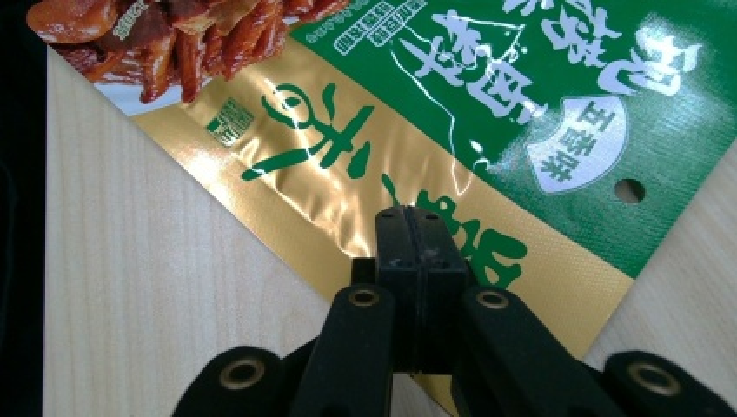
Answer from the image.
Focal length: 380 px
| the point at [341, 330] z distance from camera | 63 mm |
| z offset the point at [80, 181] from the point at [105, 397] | 26 mm |
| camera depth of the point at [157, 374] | 104 mm |
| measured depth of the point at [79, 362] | 107 mm |
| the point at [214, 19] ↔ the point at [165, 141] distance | 47 mm |
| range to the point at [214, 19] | 134 mm |
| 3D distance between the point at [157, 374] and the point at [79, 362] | 24 mm |
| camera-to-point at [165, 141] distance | 132 mm |
